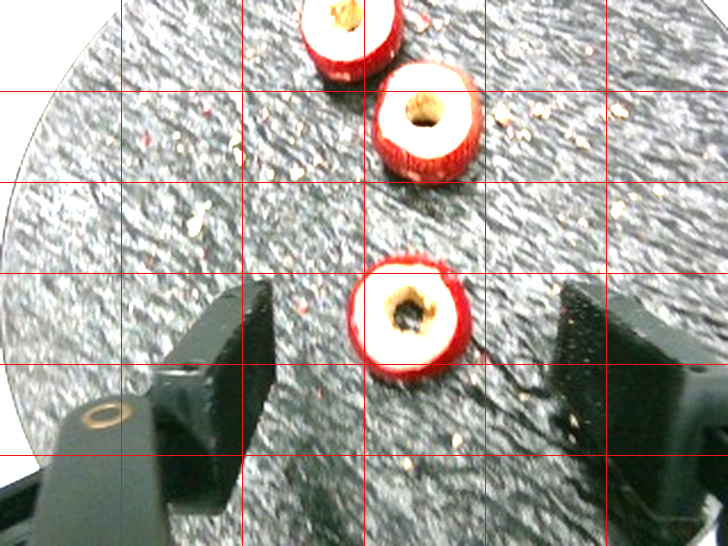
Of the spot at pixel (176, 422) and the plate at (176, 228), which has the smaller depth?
the spot at pixel (176, 422)
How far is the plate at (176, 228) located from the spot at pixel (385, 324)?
7.5 cm
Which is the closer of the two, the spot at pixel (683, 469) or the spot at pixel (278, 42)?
the spot at pixel (683, 469)
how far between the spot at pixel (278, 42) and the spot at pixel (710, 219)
13.2 cm
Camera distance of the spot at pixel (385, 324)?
11.8 cm
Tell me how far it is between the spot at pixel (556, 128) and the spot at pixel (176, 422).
11.9 cm
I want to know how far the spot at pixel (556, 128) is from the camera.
13.5 cm
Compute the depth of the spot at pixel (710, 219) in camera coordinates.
11.9 cm
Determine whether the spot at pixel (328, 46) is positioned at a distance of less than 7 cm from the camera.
no
